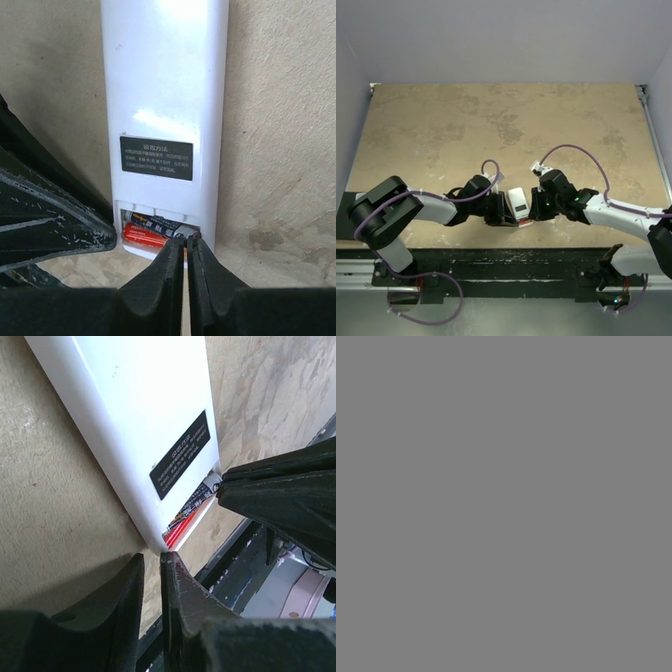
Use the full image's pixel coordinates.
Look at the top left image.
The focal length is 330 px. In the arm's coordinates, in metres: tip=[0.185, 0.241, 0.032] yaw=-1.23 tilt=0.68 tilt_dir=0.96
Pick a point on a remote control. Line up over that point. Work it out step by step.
Remote control: at (162, 88)
Spot straight below the gripper: (204, 222)
Offset right in the picture ≈ -0.012 m
Offset up in the picture ≈ 0.067 m
Picture right, in the arm's axes = (cos(yaw), sin(yaw)) = (cos(-1.23), sin(-1.23)) = (0.334, -0.942)
Picture up, in the arm's axes = (-sin(yaw), cos(yaw)) = (0.942, 0.334)
Move = offset right * picture right + offset up * picture up = -0.012 * (0.334, -0.942) + 0.067 * (0.942, 0.334) = (0.059, 0.034) m
New position = tip + move = (0.185, 0.241) + (0.059, 0.034) = (0.244, 0.275) m
Length of the move = sqrt(0.059^2 + 0.034^2) = 0.068 m
Already lined up (within 0.02 m)? 0.068 >= 0.02, so no
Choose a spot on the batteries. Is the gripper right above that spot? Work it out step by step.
Batteries: at (152, 227)
Spot straight below the gripper: (204, 222)
Offset right in the picture ≈ -0.021 m
Offset up in the picture ≈ 0.000 m
Picture right, in the arm's axes = (cos(yaw), sin(yaw)) = (cos(-1.23), sin(-1.23)) = (0.334, -0.942)
Picture up, in the arm's axes = (-sin(yaw), cos(yaw)) = (0.942, 0.334)
Move = offset right * picture right + offset up * picture up = -0.021 * (0.334, -0.942) + 0.000 * (0.942, 0.334) = (-0.007, 0.020) m
New position = tip + move = (0.185, 0.241) + (-0.007, 0.020) = (0.178, 0.261) m
Length of the move = sqrt((-0.007)^2 + 0.020^2) = 0.021 m
Lined up (within 0.02 m)? 0.021 >= 0.02, so no
